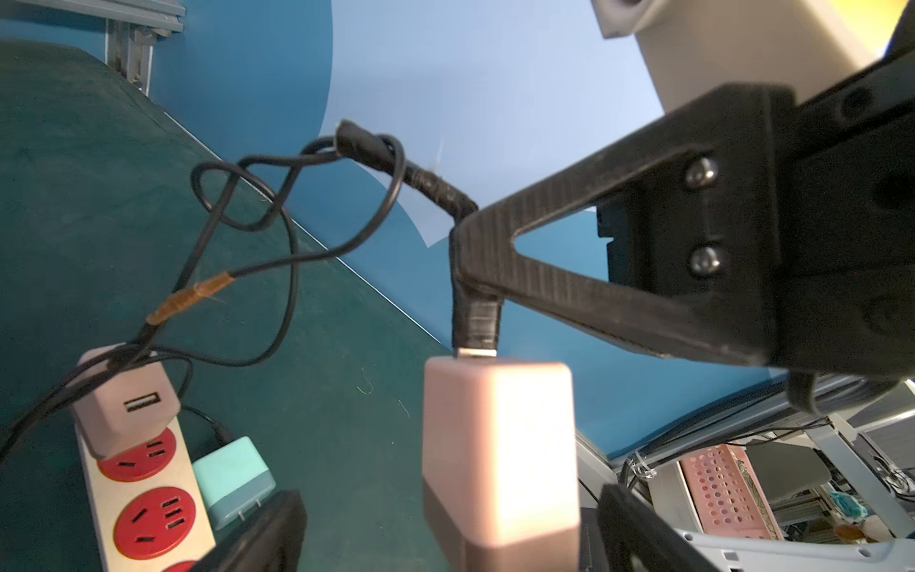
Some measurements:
What's the forward offset of the teal adapter at pixel [232, 480] from the fingertips along the tool axis?
1. 8.7 cm
2. 17.2 cm
Answer: 1.
Which side of the fingers is the teal adapter at pixel [232, 480] on, and how far over?
1. 15.5 cm to the left
2. 15.5 cm to the right
Answer: 1.
